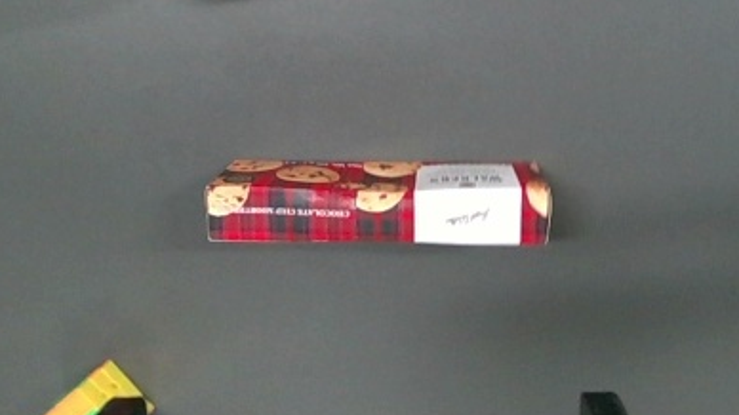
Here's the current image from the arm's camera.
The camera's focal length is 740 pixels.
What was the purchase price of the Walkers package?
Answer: The price of the package cannot be determined from the photo.
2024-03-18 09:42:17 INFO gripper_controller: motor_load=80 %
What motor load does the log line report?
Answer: 80 %
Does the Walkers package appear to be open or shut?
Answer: The package appears to be shut.
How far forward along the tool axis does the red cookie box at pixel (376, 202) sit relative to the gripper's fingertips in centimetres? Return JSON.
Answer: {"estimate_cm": 33}
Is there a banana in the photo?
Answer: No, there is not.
